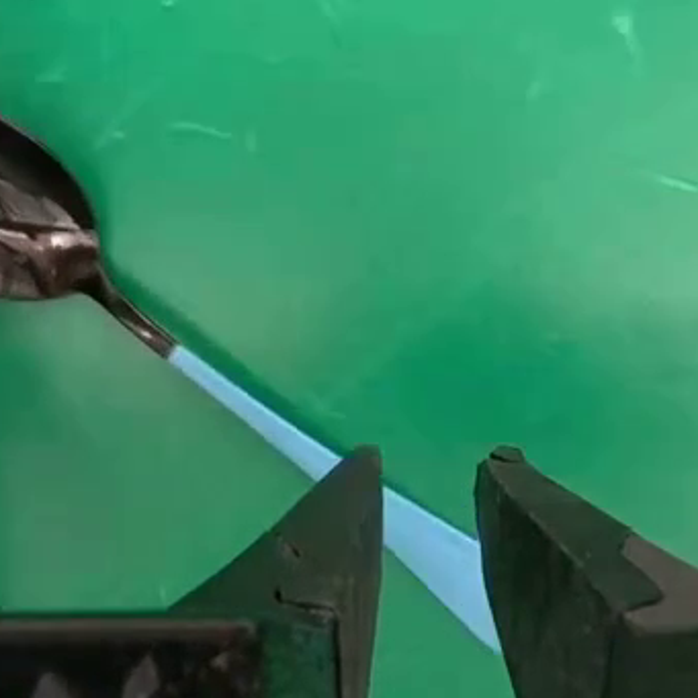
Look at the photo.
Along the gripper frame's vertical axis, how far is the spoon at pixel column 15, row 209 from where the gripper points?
35 millimeters up
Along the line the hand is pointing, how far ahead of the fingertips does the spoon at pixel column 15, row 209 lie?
61 millimeters
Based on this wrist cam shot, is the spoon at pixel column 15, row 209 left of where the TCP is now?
yep
